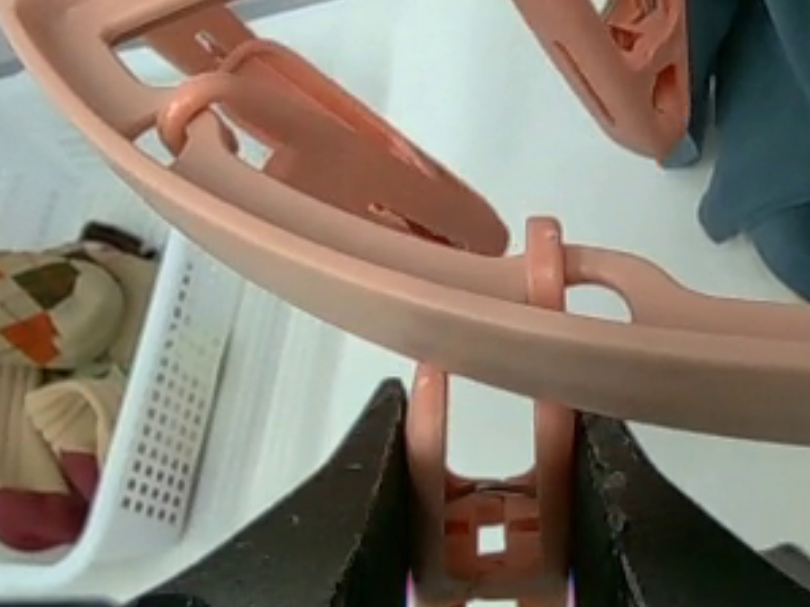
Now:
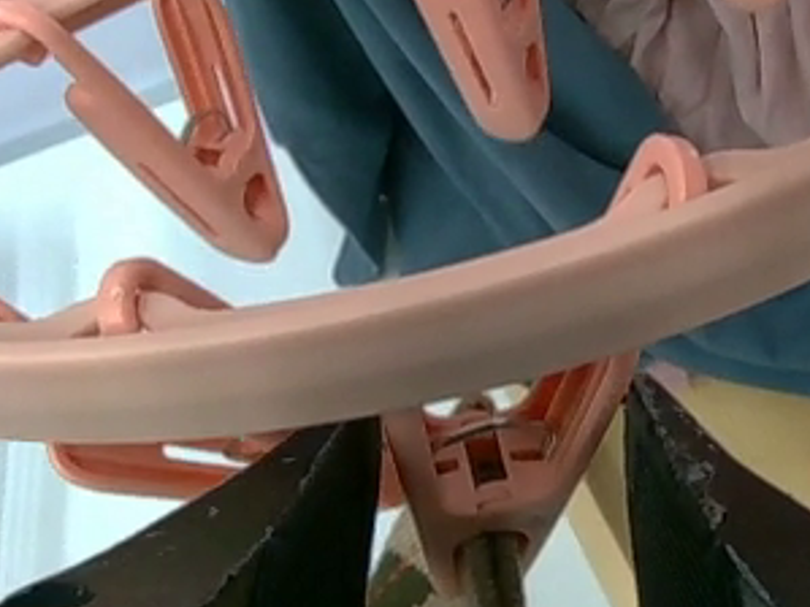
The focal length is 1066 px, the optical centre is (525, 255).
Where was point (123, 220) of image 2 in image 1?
[436, 66]
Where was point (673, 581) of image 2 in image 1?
on the gripper
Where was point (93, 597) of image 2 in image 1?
on the gripper
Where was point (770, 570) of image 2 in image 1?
on the gripper
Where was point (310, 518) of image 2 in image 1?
on the gripper
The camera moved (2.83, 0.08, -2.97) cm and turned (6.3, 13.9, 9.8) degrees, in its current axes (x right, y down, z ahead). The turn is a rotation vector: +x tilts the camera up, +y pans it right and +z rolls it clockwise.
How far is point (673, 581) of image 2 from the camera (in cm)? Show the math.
Same point in image 1: it moves with the camera, so can't triangulate
Depth by eye ≈ 9.9 cm
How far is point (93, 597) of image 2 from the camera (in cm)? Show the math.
Same point in image 1: it moves with the camera, so can't triangulate
Depth by eye ≈ 7.7 cm
